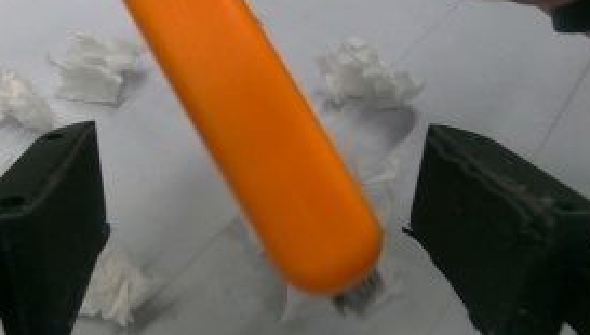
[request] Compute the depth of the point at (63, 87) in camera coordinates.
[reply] Estimated at 0.243 meters.
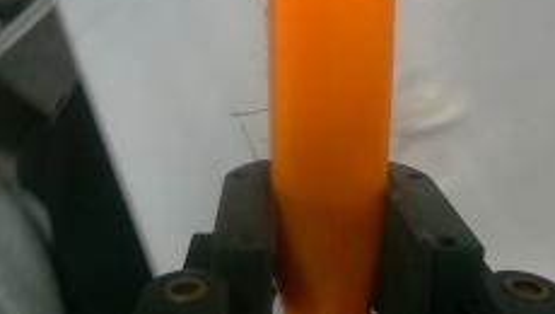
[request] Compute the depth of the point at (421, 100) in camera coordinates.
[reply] Estimated at 0.194 meters.
